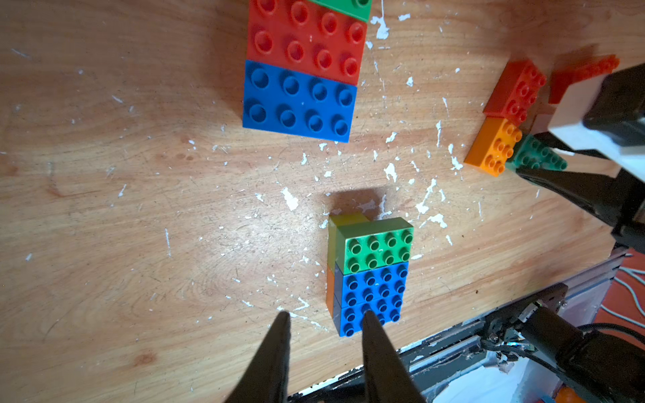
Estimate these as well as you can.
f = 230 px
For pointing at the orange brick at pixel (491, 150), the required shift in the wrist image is up.
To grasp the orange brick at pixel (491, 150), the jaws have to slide right.
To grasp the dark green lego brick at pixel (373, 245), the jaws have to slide right.
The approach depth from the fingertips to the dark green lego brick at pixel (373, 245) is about 8 cm.
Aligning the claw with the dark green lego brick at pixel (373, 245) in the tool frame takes 4 cm right and 3 cm down.
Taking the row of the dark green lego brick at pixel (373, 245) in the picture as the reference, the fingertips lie below it.
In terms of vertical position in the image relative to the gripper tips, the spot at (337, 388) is further down.
